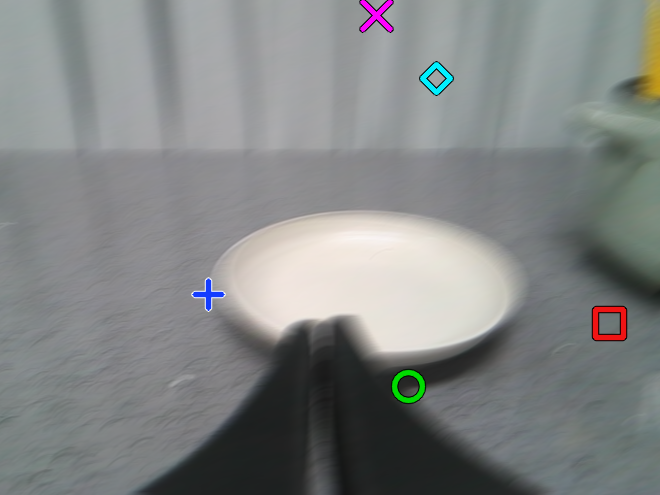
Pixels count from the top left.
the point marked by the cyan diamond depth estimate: 73.3 centimeters
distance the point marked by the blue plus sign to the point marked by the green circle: 16.4 centimeters
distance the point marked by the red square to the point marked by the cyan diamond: 48.4 centimeters
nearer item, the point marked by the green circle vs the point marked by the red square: The point marked by the green circle
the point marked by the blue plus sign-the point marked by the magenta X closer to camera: The point marked by the blue plus sign
